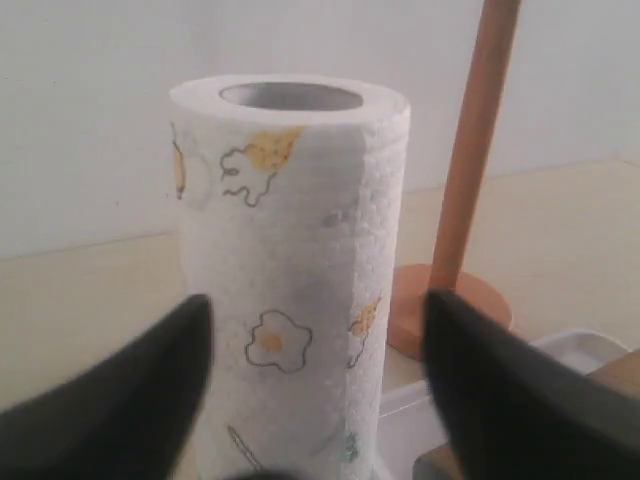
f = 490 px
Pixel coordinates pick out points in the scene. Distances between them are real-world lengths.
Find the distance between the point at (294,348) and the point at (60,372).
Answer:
I'd say 29.0 centimetres.
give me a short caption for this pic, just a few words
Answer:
patterned paper towel roll on a table
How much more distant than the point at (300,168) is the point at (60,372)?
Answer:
by 23.5 centimetres
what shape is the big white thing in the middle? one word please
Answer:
cylinder
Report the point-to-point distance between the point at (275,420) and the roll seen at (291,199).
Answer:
Best guess: 8.3 centimetres.
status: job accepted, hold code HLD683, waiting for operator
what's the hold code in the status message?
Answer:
the hold code is HLD683.
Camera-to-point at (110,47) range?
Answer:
Estimated at 46.9 centimetres.
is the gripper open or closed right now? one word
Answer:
open
